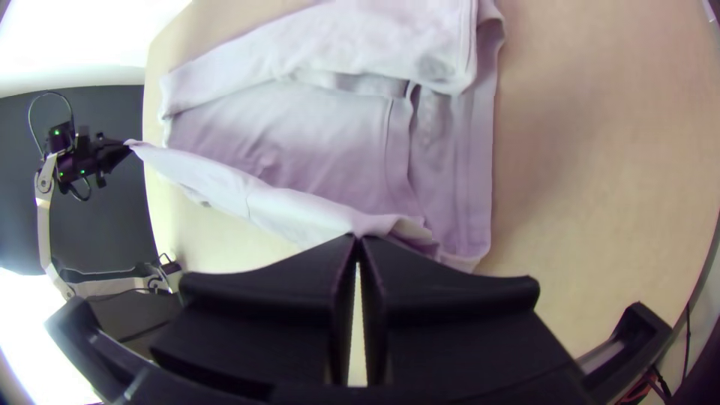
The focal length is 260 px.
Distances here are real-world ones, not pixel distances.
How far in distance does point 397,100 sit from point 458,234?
4.34 inches

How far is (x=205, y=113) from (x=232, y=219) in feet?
0.540

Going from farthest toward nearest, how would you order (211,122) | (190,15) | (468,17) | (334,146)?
(190,15) > (211,122) > (334,146) > (468,17)

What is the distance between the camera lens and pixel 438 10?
14.4 centimetres

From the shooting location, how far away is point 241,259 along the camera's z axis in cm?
34.8

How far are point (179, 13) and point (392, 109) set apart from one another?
1.951ft

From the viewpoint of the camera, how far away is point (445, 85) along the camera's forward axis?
0.159 m

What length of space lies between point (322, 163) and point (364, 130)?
0.162 feet

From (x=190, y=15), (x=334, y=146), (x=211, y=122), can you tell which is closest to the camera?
(x=334, y=146)

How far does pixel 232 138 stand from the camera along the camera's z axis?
295 millimetres

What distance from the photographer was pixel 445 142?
18.4 cm

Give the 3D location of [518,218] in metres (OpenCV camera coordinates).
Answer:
(0.118, 0.035, 0.162)

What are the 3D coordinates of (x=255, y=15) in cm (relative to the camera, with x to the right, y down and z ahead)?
(-13.4, -20.3, 27.2)

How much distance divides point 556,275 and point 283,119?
0.286 meters

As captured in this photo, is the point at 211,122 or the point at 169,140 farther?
the point at 169,140

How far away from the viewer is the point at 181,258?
529 mm

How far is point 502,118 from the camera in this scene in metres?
0.160

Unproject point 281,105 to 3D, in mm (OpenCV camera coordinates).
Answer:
(-78, -66, 246)

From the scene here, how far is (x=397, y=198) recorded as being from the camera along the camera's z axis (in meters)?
0.197

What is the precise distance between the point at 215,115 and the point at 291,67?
0.173 m

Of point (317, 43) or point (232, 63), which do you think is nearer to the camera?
point (317, 43)

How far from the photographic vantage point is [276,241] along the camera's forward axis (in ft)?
0.971

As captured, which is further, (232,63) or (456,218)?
(232,63)
